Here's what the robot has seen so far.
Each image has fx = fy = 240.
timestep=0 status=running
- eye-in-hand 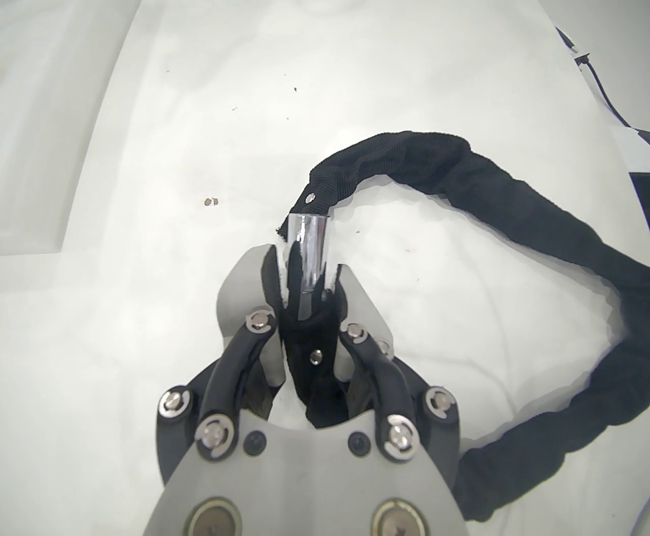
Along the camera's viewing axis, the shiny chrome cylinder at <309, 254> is 11.7 centimeters out.
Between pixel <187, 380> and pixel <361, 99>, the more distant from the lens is pixel <361, 99>.
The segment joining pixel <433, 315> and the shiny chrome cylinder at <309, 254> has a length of 7.7 centimeters.
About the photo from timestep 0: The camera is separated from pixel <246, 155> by 16.3 centimeters.
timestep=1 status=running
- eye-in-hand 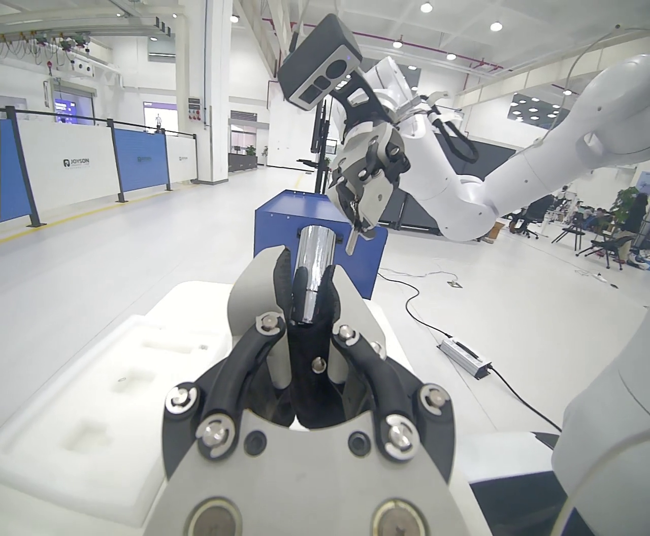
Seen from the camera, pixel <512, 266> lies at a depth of 336.6 centimeters.
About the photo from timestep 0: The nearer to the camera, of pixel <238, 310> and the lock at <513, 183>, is pixel <238, 310>.
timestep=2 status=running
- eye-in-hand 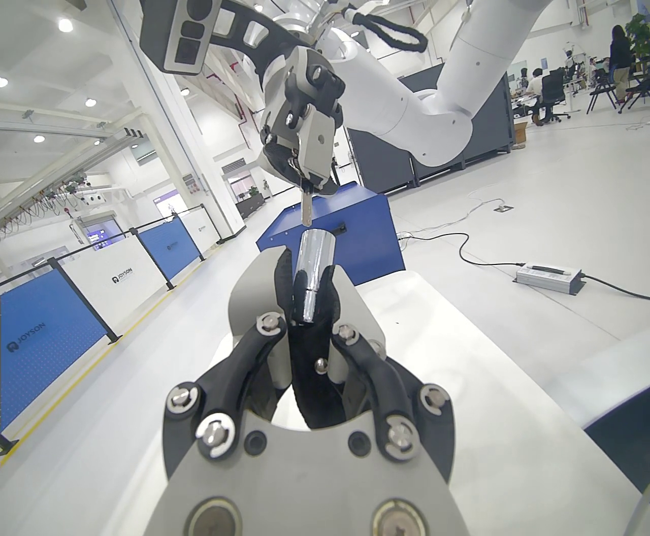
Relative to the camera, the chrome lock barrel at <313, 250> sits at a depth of 11.9 centimeters.
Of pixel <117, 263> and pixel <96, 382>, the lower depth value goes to pixel <96, 382>.
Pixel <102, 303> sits 312.5 centimeters from the camera.
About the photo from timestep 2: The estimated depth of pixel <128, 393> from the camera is 182.0 centimeters.
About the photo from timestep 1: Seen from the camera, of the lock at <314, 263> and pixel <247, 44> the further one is pixel <247, 44>.
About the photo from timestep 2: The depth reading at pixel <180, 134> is 521.1 centimeters.
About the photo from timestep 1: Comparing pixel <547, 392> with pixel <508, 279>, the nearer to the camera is pixel <547, 392>.
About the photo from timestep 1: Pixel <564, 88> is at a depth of 540.6 centimeters.
